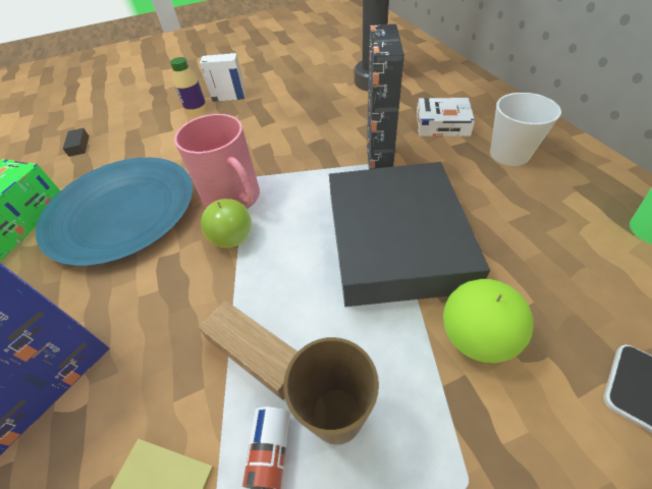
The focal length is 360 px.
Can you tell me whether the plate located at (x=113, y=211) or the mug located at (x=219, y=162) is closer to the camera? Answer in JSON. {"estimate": "mug"}
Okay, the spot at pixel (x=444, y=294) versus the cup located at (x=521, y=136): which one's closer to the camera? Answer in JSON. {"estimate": "spot at pixel (x=444, y=294)"}
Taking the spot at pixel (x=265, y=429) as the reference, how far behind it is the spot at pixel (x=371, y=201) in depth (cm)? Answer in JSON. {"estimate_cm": 15.0}
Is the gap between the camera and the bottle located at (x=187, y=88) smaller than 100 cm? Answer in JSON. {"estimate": true}
